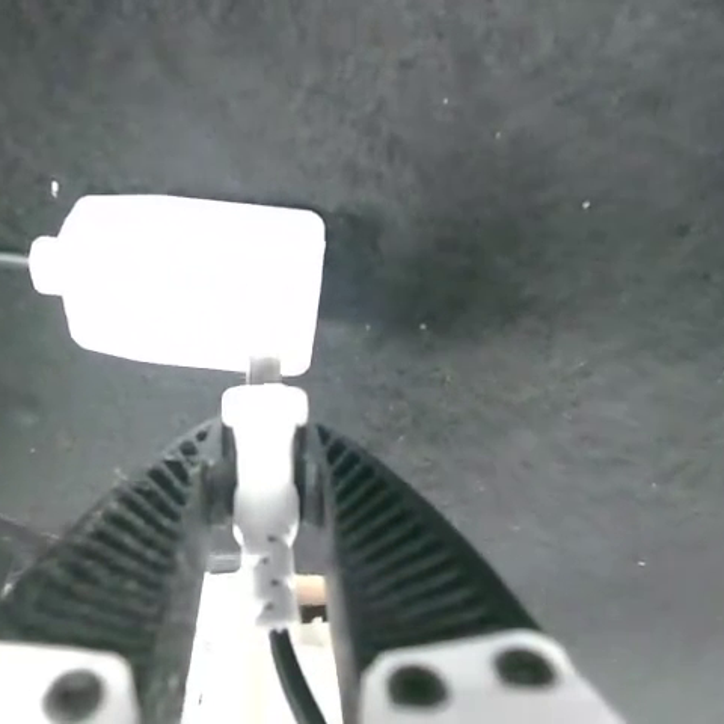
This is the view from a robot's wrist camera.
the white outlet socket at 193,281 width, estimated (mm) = 34
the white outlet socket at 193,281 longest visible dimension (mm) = 59
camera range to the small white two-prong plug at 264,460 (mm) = 125
